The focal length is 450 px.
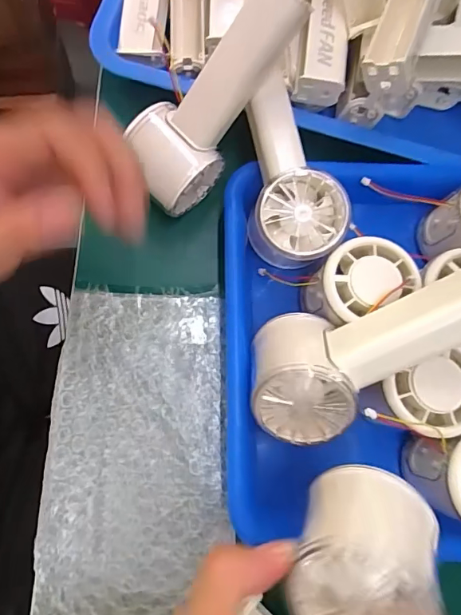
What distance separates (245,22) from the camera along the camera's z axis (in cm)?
25.5

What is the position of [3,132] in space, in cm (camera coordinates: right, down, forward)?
(-10.6, -8.1, 19.5)

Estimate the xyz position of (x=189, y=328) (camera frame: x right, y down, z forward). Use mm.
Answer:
(-32, 15, 320)

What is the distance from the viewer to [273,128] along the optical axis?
0.302 m

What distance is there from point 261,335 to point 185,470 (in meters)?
0.101

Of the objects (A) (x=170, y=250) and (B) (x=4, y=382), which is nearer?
(A) (x=170, y=250)

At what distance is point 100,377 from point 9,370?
0.673 feet

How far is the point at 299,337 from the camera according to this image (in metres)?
0.293

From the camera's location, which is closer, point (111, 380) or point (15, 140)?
point (15, 140)

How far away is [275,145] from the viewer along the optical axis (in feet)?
1.018

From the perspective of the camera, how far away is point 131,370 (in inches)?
12.13

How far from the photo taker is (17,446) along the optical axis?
17.49 inches

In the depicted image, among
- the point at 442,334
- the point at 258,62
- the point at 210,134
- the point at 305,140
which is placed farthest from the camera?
the point at 305,140

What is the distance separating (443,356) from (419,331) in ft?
0.137

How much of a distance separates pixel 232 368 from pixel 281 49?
0.202 m

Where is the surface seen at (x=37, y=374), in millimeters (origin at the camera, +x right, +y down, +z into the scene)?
(-207, 72, 462)

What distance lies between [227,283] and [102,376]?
0.362 ft

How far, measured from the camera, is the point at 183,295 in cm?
32.6

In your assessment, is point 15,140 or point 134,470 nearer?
point 15,140

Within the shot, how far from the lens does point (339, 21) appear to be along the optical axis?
329 mm

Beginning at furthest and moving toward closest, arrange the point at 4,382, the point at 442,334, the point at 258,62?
the point at 4,382, the point at 258,62, the point at 442,334

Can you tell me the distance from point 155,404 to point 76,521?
0.086 metres

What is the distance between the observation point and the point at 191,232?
1.133 feet
